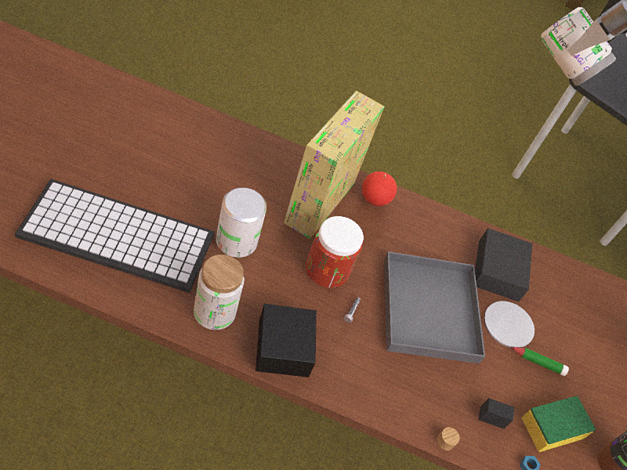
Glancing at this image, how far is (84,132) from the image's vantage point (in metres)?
1.364

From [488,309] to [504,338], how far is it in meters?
0.059

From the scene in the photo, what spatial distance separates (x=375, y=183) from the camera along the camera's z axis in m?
1.366

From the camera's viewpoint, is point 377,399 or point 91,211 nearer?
point 377,399

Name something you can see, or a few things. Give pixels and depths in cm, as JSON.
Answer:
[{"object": "box", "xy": [332, 163], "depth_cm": 116.9}]

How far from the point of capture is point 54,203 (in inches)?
48.61

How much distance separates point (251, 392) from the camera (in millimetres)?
1898

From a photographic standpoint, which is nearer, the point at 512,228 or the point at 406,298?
the point at 406,298

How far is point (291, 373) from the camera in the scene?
1148 millimetres

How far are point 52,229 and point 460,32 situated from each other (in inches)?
90.87

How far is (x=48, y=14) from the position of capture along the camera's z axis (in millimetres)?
2596

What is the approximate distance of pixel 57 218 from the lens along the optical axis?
47.92 inches

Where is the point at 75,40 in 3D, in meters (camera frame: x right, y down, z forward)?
(-0.836, -0.684, 2.547)

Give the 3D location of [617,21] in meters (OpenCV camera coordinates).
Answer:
(0.463, -0.325, 1.103)

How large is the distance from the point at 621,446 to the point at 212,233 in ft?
2.458

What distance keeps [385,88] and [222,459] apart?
155.5cm

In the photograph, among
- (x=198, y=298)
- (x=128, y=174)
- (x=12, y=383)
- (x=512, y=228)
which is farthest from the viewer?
(x=512, y=228)

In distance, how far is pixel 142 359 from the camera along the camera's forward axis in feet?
6.196
